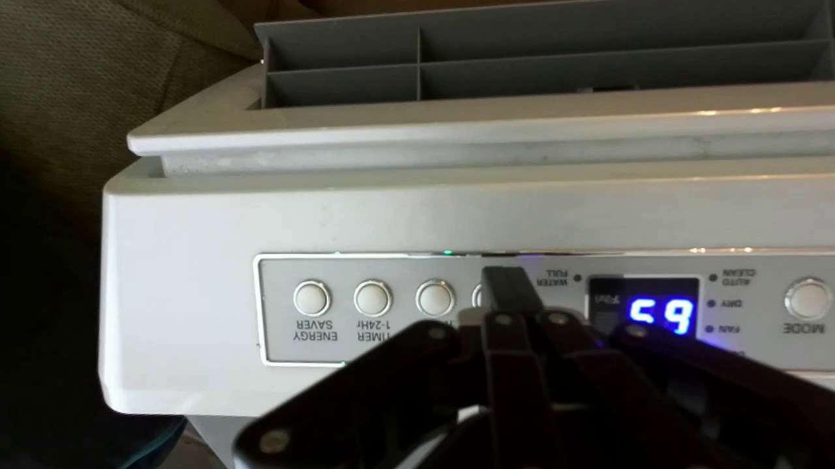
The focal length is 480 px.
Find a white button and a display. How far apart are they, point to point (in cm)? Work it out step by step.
White button: at (372, 295), depth ≈ 19.5 cm
Display: at (656, 301), depth ≈ 18.3 cm
Offset in the image plane ≈ 11.0 cm
Depth offset = 19.5 - 18.3 = 1.2 cm
Distance = √(offset in the image plane² + depth offset²) = √(11.0² + 1.2²) = 11.1 cm
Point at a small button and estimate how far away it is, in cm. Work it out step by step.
Location: (436, 297)
Edge pixels: (416, 298), (454, 298)
Size in the image = 454 - 416 = 38 px
Actual size ≈ 1.5 cm
Distance = focal length · actual size / size in the image = 480 · 1.5 / 38 = 18.9 cm
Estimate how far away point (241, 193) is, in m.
0.198
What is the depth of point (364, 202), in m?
0.191
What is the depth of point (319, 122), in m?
0.204
